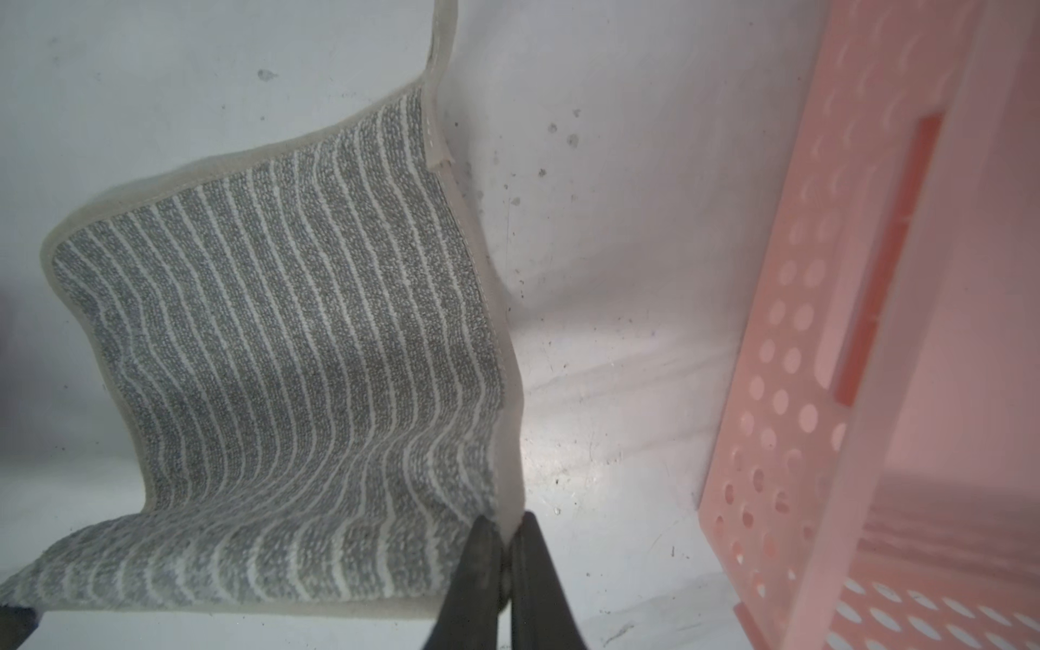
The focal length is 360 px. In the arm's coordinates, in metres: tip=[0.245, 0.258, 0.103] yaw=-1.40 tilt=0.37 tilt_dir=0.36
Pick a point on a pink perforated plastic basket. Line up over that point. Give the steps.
Pink perforated plastic basket: pixel (918, 570)
Spot straight below the gripper: (525, 414)
Error right in the picture ~ 0.181 m
Error up in the picture ~ -0.060 m
Picture right, in the arm's axes = (cos(yaw), sin(yaw)) = (cos(-1.40), sin(-1.40)) = (0.170, -0.985)
Picture up, in the arm's axes = (-sin(yaw), cos(yaw)) = (0.985, 0.170)
Move = error right * picture right + error up * picture up = 0.181 * (0.170, -0.985) + (-0.060) * (0.985, 0.170) = (-0.028, -0.188) m
Target = tip + move = (0.245, 0.258) + (-0.028, -0.188) = (0.217, 0.070) m
Length of the move = sqrt((-0.028)**2 + (-0.188)**2) = 0.190 m
Already lined up (within 0.02 m)? 0.190 >= 0.02, so no
